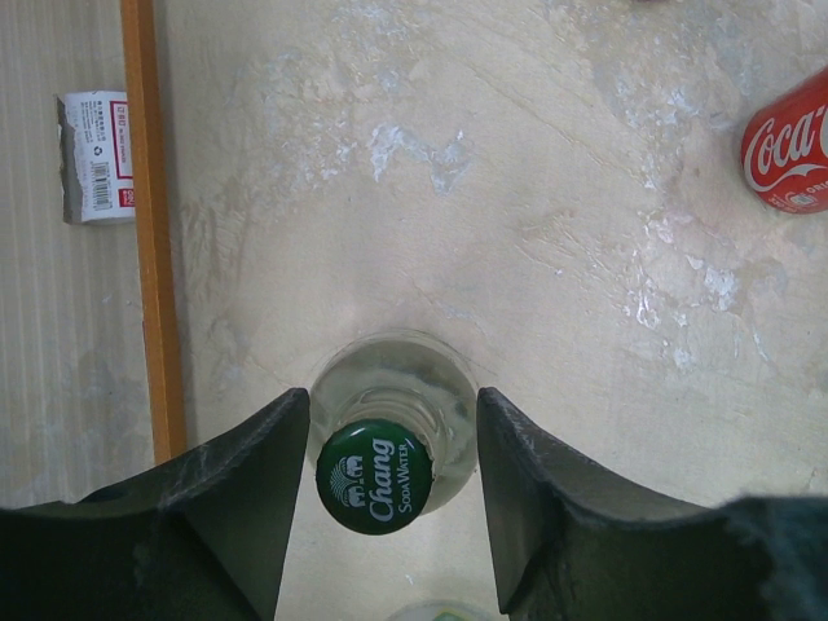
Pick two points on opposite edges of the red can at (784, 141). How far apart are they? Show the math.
Physical size ≈ 5.8 cm
Edges: (784, 96), (784, 211)
Size in pixels = 211 - 96 = 115 px
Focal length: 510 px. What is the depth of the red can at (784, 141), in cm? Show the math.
Depth = focal length * physical size / size in pixels = 510 * 5.8 / 115 = 25.7 cm
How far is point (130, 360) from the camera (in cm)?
28.7
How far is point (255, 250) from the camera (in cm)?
28.6
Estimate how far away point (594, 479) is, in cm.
8.2
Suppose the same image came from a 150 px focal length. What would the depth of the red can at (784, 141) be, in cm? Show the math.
Depth = focal length * physical size / size in pixels = 150 * 5.8 / 115 = 7.6 cm
